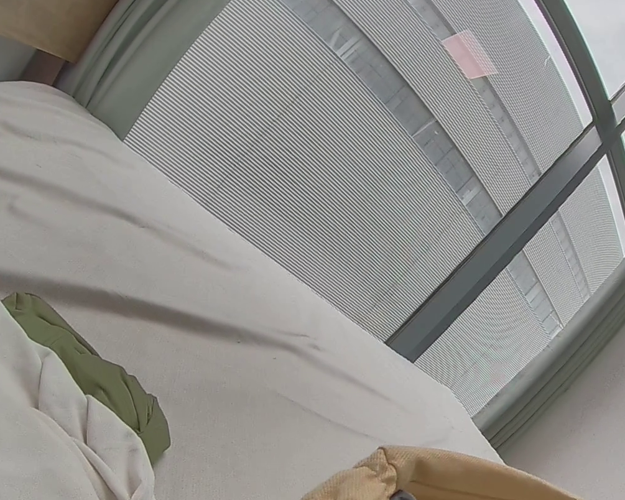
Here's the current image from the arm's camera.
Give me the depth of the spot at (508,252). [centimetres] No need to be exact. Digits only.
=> 126
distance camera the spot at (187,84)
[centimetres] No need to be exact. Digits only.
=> 98
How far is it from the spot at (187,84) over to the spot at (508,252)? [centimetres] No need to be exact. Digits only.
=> 137
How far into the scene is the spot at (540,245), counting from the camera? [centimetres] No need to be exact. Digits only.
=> 132
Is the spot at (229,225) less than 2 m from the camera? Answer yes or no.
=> yes
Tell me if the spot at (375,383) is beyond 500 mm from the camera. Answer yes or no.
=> yes
